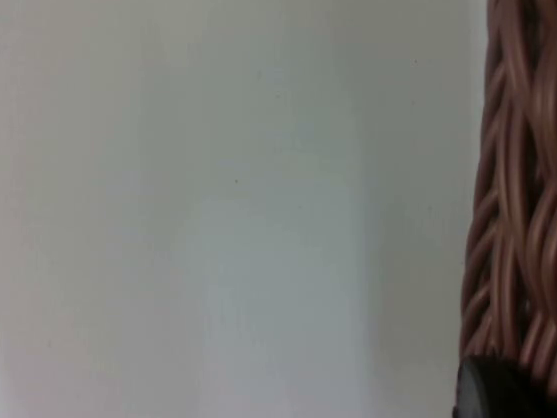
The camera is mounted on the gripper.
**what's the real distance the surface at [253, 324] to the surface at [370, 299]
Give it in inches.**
Best guess: 2.2 in.

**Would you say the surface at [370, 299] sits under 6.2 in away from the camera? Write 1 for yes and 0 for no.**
0

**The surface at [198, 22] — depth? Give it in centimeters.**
Around 23.0 cm.

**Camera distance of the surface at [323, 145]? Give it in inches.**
10.1 in, roughly.

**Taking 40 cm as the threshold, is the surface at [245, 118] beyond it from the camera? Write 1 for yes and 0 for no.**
0

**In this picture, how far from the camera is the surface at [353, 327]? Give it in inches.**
That's 10.7 in.

